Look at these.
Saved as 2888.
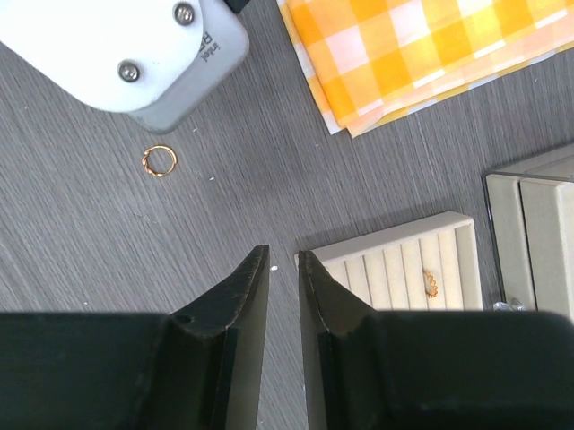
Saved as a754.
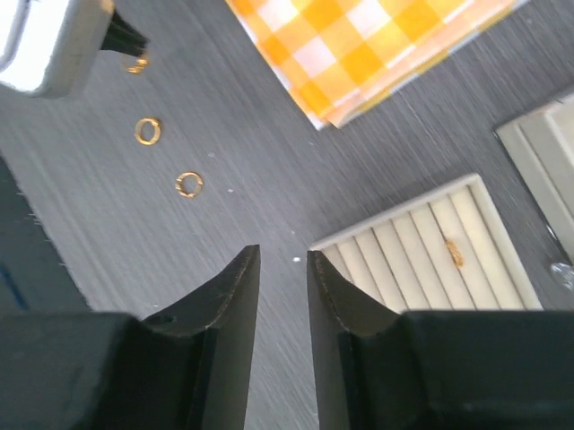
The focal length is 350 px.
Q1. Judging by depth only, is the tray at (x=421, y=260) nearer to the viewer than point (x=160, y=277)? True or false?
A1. true

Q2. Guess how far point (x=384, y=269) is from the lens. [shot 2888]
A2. 26.4 cm

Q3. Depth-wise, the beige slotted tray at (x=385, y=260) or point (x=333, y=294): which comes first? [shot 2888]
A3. point (x=333, y=294)

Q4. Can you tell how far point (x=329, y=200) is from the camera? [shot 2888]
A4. 26.3 cm

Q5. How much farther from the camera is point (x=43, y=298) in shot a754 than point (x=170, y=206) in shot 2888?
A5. 8.3 cm

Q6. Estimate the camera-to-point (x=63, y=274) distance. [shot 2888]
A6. 23.8 cm

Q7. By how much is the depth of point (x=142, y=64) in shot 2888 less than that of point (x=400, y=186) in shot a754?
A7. 19.1 cm

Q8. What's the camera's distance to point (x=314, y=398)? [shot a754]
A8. 29.6 cm

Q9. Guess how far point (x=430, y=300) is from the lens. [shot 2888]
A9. 27.8 cm

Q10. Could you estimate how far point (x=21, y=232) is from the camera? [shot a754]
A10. 32.6 cm

